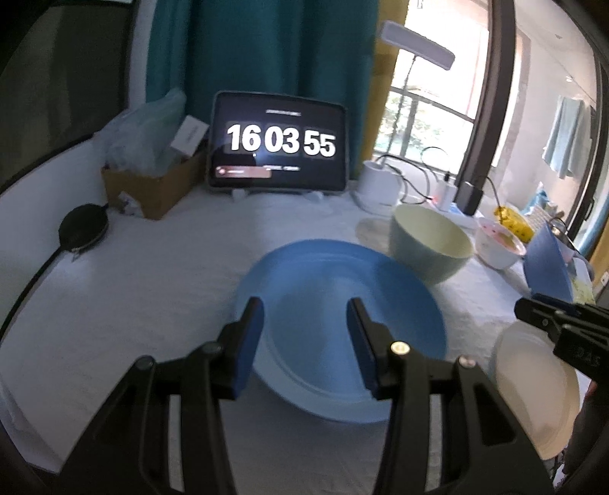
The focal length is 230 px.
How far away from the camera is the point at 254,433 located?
0.389 feet

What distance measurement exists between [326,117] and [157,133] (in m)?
0.290

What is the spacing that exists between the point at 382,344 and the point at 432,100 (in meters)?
2.239

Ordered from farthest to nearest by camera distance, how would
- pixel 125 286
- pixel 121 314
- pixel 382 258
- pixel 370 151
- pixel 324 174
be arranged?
1. pixel 370 151
2. pixel 324 174
3. pixel 382 258
4. pixel 125 286
5. pixel 121 314

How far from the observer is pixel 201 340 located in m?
0.169

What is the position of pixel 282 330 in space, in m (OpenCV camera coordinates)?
(-0.016, 0.071, 0.186)

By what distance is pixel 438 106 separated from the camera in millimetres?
1537

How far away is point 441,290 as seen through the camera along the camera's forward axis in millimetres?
263

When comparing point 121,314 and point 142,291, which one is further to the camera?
point 142,291

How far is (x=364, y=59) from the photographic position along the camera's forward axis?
0.305 m

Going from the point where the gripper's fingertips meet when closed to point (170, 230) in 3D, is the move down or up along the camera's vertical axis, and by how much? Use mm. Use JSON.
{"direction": "up", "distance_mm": 54}

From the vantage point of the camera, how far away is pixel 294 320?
0.198 metres

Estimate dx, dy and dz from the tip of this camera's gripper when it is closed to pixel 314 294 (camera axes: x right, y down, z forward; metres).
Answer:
(0.012, 0.013, 0.095)

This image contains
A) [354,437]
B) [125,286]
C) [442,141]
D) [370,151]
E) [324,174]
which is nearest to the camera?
[354,437]

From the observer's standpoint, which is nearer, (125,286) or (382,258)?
(125,286)

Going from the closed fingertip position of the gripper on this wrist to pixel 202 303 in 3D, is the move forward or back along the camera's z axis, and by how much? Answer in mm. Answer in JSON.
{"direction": "forward", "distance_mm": 68}

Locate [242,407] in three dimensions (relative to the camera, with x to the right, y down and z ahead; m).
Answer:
(-0.042, 0.114, 0.133)

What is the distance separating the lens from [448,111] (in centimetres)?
154.9

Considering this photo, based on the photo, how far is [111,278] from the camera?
7.52 inches

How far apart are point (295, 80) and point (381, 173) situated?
9.93 inches

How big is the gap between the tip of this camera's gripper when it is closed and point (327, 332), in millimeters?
80

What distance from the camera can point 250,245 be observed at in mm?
277

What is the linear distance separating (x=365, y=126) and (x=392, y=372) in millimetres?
452

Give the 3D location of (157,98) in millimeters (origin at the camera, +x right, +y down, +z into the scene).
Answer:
(-285, -290, 323)

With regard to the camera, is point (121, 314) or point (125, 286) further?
point (125, 286)

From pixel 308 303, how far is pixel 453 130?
2.327 metres

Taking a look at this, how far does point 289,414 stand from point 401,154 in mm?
2167
